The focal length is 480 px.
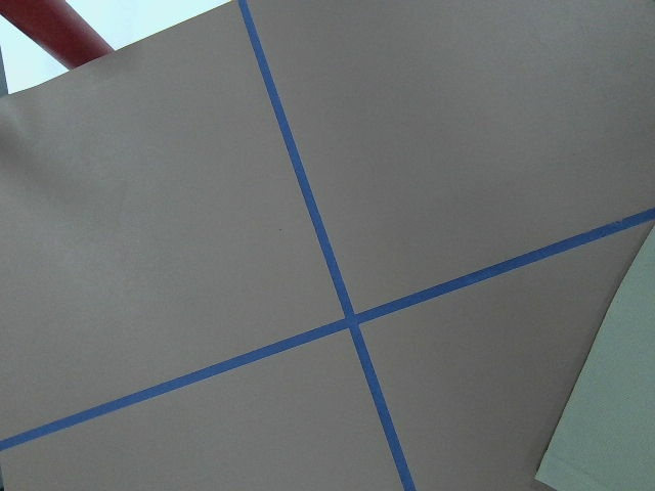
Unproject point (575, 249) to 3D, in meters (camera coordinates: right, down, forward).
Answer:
(0.232, 0.001, 0.445)

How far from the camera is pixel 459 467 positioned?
42.5 cm

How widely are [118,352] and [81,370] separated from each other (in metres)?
0.045

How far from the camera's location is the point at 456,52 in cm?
50.3

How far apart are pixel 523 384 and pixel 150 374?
362 millimetres

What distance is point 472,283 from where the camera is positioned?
0.454m

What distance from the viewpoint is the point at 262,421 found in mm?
460

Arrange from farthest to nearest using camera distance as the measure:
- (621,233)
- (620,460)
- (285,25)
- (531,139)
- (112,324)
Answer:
(285,25), (112,324), (531,139), (621,233), (620,460)

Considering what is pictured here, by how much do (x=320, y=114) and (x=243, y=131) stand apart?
88 millimetres

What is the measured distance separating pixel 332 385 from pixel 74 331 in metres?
0.284

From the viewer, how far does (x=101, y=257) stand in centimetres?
52.1

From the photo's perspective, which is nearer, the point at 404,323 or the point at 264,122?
the point at 404,323

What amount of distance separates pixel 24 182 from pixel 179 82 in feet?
0.714

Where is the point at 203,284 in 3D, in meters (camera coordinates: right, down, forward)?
(-0.130, 0.038, 0.497)

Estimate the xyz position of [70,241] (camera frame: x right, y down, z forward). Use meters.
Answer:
(-0.288, -0.007, 0.531)

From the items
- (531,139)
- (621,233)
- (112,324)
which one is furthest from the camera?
(112,324)

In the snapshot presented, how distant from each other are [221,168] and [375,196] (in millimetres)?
171

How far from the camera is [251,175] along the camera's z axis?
513 millimetres

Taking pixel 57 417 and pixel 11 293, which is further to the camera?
pixel 11 293

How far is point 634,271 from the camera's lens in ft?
1.414

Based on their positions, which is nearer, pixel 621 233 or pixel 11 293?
pixel 621 233

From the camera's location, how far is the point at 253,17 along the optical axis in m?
0.552

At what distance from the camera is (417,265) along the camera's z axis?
1.527 feet
